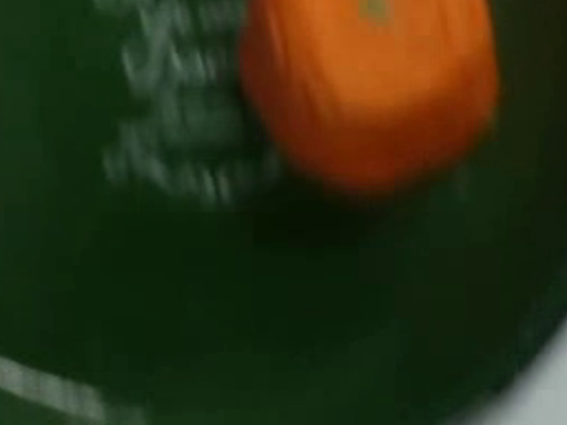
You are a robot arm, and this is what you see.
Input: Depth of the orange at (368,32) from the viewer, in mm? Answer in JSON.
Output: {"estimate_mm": 305}
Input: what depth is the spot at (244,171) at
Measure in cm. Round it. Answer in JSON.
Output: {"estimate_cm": 33}
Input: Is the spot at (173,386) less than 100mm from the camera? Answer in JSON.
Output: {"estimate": false}
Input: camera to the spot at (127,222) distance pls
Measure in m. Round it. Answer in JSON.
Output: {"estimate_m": 0.33}
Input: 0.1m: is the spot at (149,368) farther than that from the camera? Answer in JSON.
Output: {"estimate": true}
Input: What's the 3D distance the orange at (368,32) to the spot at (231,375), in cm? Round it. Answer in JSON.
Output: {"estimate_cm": 9}
